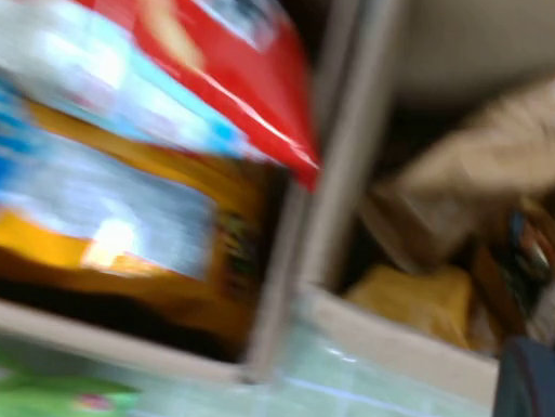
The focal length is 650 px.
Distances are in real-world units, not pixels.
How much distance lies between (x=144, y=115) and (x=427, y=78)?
171mm

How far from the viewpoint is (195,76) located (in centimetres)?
23.2

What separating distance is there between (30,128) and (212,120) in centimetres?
7.3

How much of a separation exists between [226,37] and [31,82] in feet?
0.241

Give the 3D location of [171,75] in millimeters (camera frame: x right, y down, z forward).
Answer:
(-37, -47, 233)

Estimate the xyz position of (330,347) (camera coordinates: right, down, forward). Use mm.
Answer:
(32, 84, 399)

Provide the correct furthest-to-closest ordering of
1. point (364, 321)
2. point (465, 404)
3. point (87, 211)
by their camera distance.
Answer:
point (465, 404), point (87, 211), point (364, 321)

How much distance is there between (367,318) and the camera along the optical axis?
8.85 inches

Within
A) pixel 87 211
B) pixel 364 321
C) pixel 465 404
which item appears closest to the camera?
pixel 364 321

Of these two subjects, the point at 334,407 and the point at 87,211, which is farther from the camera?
the point at 334,407

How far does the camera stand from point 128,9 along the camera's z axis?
23.1cm

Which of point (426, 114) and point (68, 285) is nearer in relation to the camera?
point (68, 285)

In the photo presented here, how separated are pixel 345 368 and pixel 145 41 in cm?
24.3

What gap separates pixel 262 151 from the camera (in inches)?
9.39

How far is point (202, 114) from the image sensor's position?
238 millimetres

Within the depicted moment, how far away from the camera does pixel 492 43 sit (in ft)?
0.981

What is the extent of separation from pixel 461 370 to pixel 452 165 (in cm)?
10.3

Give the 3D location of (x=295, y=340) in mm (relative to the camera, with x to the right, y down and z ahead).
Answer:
(11, 81, 402)

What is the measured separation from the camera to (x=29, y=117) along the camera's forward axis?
0.254 m

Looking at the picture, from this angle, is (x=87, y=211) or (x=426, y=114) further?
(x=426, y=114)

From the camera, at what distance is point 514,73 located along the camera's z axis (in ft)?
1.029

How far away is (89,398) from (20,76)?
18.3cm

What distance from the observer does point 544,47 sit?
28.8cm
